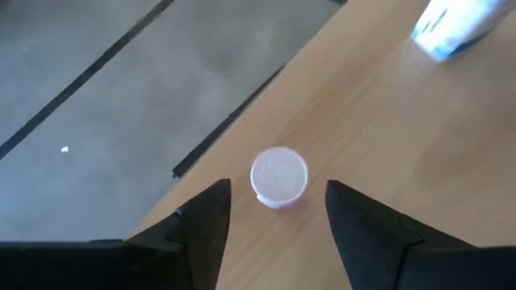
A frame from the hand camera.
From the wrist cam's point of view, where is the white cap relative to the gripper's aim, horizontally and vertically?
0.2 cm to the left, 0.5 cm up
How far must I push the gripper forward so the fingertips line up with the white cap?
1.2 cm
